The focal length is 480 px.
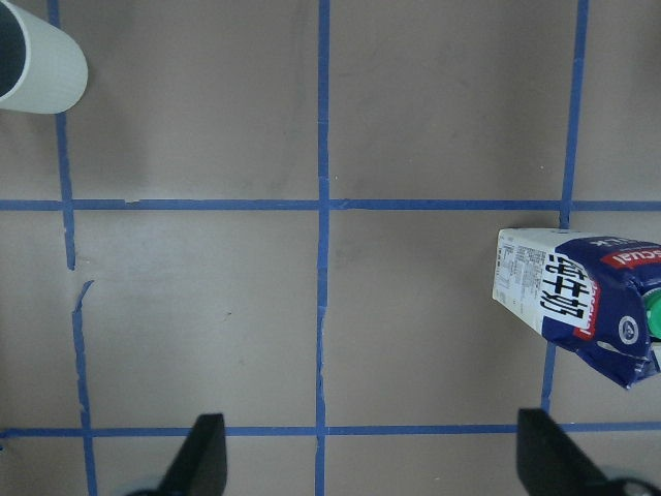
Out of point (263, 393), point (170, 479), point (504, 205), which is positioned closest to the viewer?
point (170, 479)

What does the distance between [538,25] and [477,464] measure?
1.478ft

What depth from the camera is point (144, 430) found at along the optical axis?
1.665 feet

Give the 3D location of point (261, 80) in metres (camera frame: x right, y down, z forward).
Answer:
(-0.065, -0.155, 0.443)

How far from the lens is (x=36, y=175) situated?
1.493 ft

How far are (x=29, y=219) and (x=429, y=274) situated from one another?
0.39 meters

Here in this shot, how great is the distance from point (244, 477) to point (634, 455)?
16.96 inches

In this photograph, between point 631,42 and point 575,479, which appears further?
point 631,42

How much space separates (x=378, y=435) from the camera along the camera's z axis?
0.52m

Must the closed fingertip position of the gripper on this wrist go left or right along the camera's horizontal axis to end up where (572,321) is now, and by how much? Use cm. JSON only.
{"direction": "right", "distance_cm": 16.5}

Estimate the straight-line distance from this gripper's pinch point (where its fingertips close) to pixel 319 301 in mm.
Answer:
326

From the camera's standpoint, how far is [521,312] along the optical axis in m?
0.42

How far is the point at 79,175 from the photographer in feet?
1.50

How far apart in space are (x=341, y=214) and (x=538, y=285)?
7.41 inches

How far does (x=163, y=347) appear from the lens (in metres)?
0.49

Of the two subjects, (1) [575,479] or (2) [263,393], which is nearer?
(1) [575,479]

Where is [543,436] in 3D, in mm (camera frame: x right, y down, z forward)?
(56, 50, 128)

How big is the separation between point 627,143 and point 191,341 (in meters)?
0.47

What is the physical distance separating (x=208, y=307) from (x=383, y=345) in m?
0.18

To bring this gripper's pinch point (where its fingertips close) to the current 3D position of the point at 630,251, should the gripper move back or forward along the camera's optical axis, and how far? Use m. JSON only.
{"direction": "forward", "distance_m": 0.157}

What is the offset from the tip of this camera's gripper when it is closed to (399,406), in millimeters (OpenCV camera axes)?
(59, 110, 349)

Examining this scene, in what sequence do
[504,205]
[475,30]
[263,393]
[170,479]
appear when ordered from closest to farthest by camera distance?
[170,479], [475,30], [504,205], [263,393]

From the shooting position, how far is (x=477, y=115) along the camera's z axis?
17.89 inches

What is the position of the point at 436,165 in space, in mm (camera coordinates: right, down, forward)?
(100, -79, 463)

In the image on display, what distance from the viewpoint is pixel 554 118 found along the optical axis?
45.7cm

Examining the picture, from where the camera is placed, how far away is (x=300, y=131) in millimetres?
453
